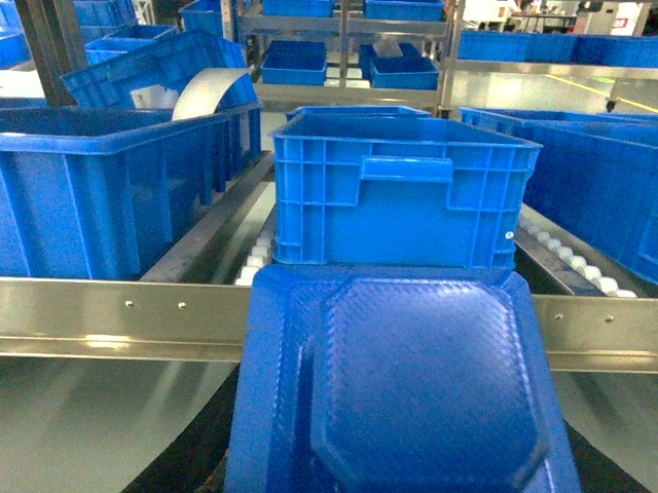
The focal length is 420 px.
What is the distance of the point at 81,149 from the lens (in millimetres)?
383

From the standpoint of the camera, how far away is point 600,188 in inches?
23.95

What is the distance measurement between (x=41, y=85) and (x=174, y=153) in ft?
1.68

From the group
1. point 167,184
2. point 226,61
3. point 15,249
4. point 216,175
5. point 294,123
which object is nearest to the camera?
point 15,249

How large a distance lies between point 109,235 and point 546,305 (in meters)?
0.48

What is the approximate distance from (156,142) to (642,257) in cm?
62.4

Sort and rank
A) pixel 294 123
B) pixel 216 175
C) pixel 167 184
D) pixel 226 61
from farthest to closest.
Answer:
pixel 226 61, pixel 216 175, pixel 294 123, pixel 167 184

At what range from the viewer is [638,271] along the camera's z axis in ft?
1.75

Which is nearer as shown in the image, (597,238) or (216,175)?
(597,238)

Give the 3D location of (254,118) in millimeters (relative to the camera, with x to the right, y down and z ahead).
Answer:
(-230, -385, 1149)

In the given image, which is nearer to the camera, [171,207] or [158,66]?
[171,207]

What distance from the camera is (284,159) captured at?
47.4cm

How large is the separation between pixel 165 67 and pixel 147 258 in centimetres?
52.4

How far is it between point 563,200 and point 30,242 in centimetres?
76.8

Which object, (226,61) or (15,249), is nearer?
(15,249)

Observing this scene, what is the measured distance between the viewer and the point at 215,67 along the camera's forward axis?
880mm

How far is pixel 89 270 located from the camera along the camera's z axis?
1.431 ft

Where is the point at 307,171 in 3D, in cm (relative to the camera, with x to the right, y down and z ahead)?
(-3.4, -9.9, 47.9)

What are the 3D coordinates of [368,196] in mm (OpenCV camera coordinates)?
(37, -71, 492)

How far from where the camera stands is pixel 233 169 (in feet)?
3.23

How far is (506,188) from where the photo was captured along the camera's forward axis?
483mm

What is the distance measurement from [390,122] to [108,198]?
0.60 meters

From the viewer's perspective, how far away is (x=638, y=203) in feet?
1.75
